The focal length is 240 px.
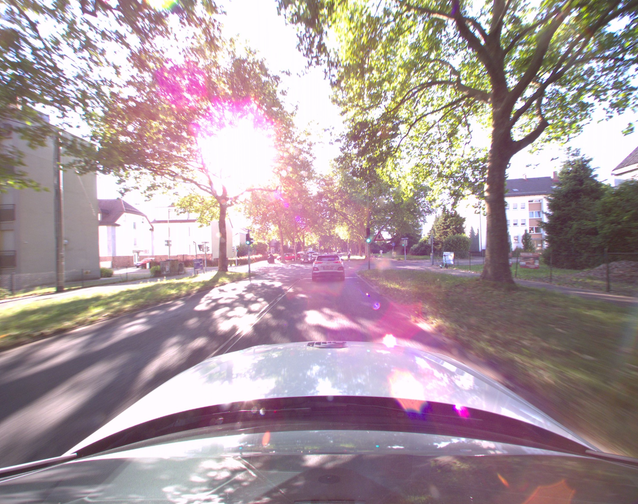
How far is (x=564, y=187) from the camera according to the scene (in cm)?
1790

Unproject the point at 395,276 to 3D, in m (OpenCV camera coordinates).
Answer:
(4.00, 1.26, 12.35)

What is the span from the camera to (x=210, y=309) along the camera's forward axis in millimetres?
6954

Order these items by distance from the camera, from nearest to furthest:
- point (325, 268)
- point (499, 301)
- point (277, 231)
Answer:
point (499, 301)
point (325, 268)
point (277, 231)

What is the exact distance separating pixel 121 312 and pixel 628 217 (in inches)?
948

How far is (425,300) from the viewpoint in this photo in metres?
6.51

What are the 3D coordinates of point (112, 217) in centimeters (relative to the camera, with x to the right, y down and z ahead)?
(-3515, -579, 4155)

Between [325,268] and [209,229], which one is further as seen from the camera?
[209,229]

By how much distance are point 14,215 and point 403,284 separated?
72.7 ft

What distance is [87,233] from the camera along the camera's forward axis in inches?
725

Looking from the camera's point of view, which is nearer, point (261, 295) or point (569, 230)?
point (261, 295)

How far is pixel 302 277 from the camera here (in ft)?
50.8

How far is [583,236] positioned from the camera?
51.6 ft

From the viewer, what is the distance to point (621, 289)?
368 inches

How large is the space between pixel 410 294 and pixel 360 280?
227 inches

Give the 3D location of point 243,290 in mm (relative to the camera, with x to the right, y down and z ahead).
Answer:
(-3261, 1642, 10372)

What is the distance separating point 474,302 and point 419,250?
183 feet

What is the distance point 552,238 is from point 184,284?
2635 centimetres

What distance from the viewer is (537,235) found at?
39856mm

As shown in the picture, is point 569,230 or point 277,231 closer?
point 569,230

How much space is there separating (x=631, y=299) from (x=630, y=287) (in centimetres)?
340

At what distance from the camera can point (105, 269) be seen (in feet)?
69.9

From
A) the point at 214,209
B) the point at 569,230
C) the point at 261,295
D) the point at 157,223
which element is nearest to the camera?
the point at 261,295
